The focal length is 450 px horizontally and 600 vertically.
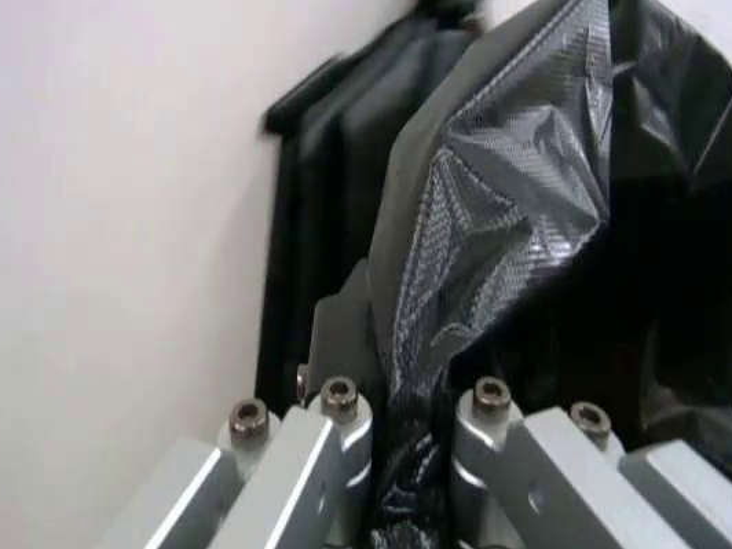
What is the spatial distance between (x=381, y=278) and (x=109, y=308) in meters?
0.308

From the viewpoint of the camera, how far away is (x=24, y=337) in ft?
1.020

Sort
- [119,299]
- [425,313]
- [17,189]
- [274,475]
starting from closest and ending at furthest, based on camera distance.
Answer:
[274,475] < [425,313] < [17,189] < [119,299]

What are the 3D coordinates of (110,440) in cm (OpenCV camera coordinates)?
(-21.3, 10.4, 36.0)

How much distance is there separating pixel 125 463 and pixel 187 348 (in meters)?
0.091

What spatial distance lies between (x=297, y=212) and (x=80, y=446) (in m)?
0.227

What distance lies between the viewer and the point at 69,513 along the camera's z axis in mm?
356

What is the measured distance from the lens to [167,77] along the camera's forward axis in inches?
12.70

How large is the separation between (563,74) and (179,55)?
29.2cm

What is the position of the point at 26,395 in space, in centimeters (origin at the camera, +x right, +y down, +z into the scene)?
(-25.4, 6.8, 32.0)

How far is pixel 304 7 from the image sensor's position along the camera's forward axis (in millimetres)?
363

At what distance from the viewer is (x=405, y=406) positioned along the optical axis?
3.78 inches

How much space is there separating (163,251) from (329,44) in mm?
189

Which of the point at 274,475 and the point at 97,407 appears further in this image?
the point at 97,407

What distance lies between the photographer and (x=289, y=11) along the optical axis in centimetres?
35.8

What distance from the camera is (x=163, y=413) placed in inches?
14.90

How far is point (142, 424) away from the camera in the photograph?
371 mm

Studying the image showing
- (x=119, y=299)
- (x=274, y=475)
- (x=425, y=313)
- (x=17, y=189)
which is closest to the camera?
(x=274, y=475)

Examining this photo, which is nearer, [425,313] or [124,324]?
[425,313]

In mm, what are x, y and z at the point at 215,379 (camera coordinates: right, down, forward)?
(-137, 71, 397)

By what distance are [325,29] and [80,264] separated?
0.237 metres

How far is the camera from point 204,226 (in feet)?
1.184

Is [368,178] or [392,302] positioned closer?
[392,302]
